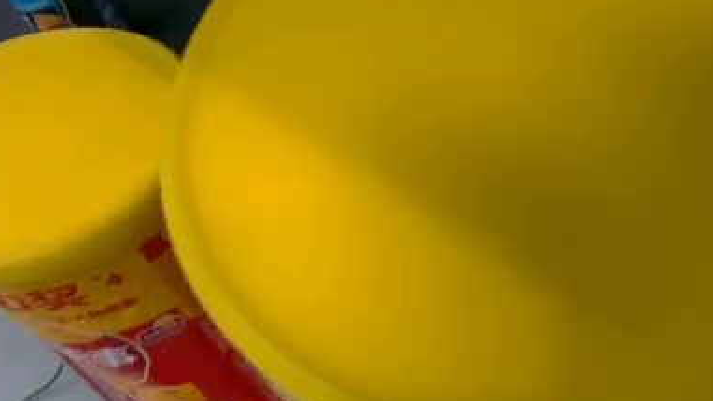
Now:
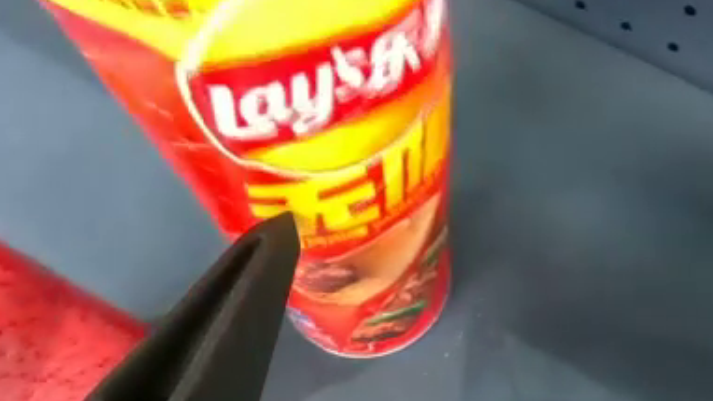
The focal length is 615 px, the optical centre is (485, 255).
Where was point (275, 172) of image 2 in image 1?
moved
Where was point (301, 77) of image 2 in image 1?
moved
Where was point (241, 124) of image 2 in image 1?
moved
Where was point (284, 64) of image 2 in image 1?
moved
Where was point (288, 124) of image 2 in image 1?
moved
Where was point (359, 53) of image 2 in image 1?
moved
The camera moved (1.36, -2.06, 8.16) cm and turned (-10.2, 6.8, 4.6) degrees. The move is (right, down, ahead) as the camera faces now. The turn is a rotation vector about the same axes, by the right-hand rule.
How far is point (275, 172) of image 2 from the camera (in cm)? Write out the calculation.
Same point in image 1: it moved, so can't triangulate
Depth by eye ≈ 11.2 cm
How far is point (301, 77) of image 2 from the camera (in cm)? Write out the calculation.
Same point in image 1: it moved, so can't triangulate
Depth by eye ≈ 9.2 cm
